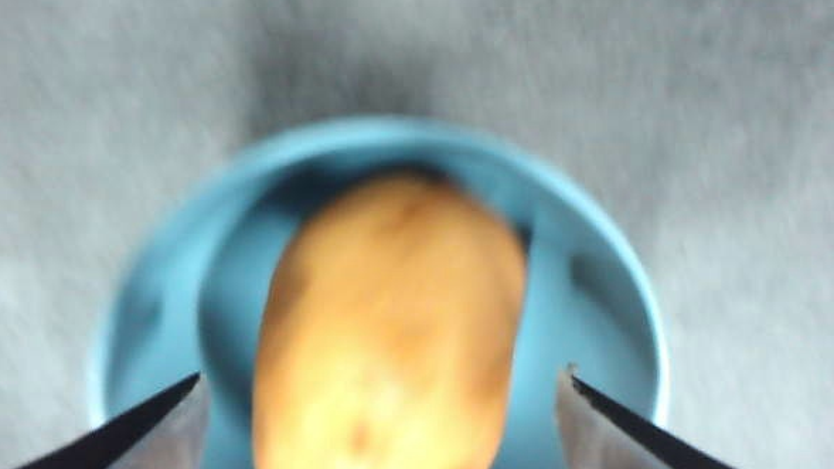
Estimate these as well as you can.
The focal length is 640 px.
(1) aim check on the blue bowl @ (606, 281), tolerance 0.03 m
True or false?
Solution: false
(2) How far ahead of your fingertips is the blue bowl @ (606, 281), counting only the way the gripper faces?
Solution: Estimated 1.7 cm.
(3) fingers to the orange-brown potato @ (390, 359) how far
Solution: 0.6 cm, roughly.
